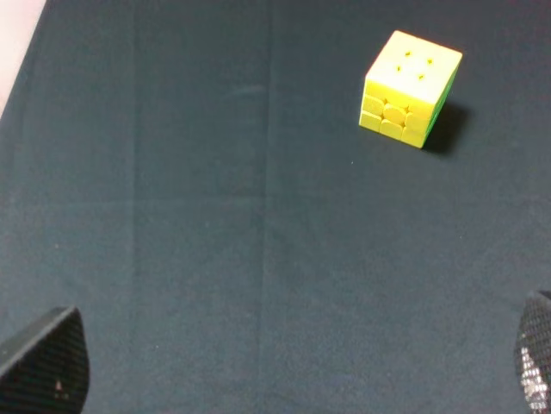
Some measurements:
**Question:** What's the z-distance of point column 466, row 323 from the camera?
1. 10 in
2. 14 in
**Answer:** 2.

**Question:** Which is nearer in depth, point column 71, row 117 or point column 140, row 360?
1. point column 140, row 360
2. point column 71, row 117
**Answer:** 1.

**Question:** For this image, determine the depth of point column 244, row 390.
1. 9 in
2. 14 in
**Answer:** 2.

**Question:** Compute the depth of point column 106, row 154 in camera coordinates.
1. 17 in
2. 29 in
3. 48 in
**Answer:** 1.

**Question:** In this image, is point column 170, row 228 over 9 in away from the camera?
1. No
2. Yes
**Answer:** 2.

